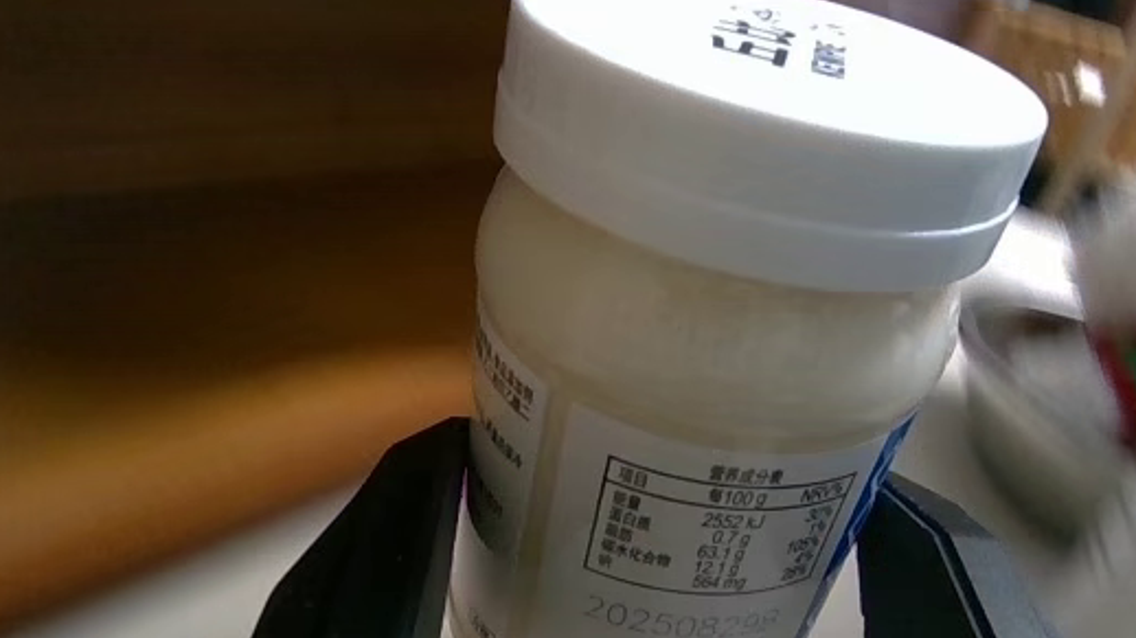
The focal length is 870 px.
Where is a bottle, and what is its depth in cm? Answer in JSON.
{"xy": [705, 422], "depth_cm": 7.9}
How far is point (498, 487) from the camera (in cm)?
9.6
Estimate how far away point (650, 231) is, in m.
0.07
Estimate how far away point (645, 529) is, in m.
0.09
